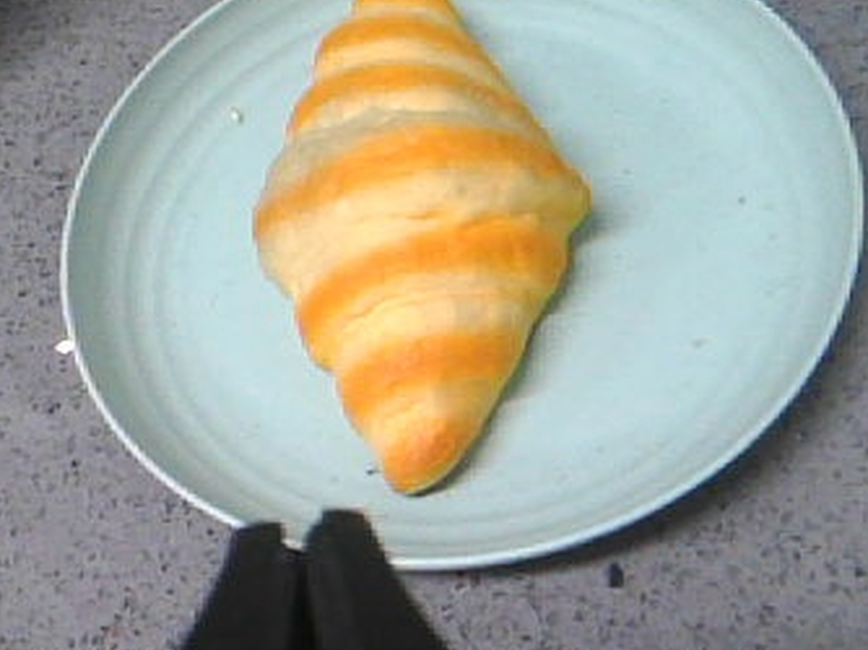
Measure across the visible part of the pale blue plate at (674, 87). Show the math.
Real span ~ 19.7 cm
Edges: (74, 339), (853, 144)
Span in pixels = sqrt((853 - 74)**2 + (339 - 144)**2) = 803 px
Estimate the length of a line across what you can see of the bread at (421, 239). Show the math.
Real span ~ 7.6 cm
Edges: (275, 166), (547, 302)
Span in pixels = sqrt((547 - 275)**2 + (302 - 166)**2) = 304 px
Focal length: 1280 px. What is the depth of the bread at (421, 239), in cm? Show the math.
Depth = focal length * real span / span in pixels = 1280 * 7.6 / 304 = 32.0 cm
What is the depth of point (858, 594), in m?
0.28
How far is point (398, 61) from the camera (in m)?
0.33
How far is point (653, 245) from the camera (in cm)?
33.1
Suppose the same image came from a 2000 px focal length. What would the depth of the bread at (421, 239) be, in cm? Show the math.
Depth = focal length * real span / span in pixels = 2000 * 7.6 / 304 = 50.0 cm
